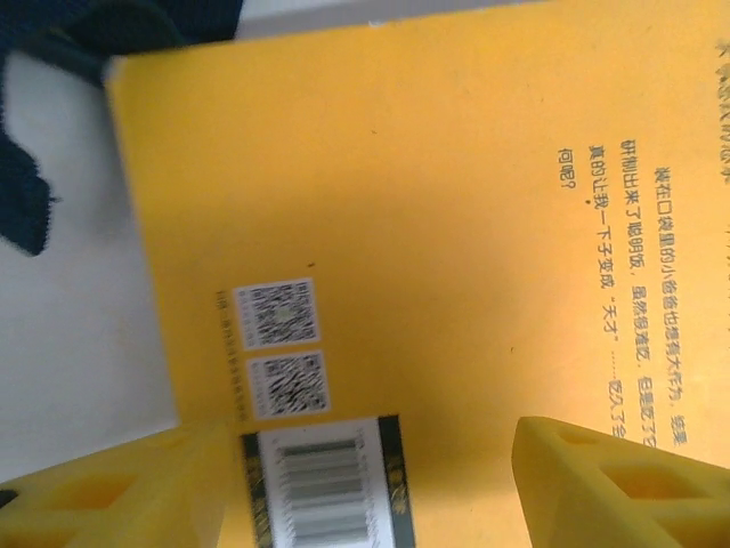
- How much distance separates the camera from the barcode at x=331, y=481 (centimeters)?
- 10.3 cm
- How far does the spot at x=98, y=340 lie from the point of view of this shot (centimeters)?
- 11.4 cm
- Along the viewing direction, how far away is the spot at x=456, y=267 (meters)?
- 0.097 m
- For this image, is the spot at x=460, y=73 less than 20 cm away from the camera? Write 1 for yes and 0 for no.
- 1
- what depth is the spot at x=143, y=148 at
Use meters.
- 0.094 m
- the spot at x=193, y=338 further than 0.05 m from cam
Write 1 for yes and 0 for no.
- 1
